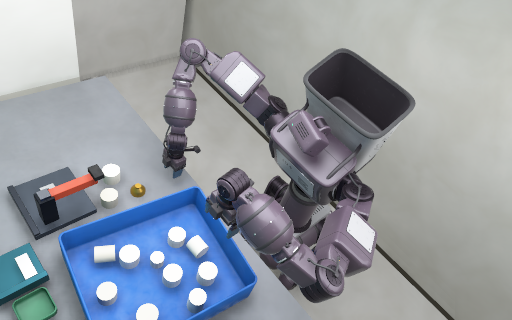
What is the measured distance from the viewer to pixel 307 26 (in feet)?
7.849

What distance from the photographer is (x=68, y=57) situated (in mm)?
1826

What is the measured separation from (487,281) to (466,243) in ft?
0.784

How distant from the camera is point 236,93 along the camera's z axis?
1442 mm

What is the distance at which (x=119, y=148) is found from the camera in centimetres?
168.3

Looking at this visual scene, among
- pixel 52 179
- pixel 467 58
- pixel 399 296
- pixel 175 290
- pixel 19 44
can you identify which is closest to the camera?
pixel 175 290

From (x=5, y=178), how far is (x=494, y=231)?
7.512 feet

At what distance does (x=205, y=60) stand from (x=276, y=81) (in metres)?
1.393

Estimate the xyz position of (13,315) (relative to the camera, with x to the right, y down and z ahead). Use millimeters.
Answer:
(-737, 472, 1158)

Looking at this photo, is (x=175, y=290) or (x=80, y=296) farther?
(x=175, y=290)

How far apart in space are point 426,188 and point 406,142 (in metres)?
0.291

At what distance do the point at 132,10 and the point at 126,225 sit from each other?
2.052 meters

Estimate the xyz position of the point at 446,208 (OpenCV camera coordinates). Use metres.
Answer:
(1.075, 0.274, 2.152)

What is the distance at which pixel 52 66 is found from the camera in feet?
5.914

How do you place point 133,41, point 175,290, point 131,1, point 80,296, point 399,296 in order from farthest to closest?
point 133,41 → point 131,1 → point 399,296 → point 175,290 → point 80,296

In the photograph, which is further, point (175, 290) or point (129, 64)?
point (129, 64)

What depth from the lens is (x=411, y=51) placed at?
1968 mm

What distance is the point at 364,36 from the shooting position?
2131 millimetres

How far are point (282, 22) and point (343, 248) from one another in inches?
73.72

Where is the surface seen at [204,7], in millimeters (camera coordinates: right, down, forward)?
(-414, -1227, 3069)

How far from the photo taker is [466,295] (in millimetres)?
2266

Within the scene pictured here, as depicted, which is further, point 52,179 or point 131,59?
point 131,59

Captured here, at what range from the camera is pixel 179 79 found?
144.0 centimetres
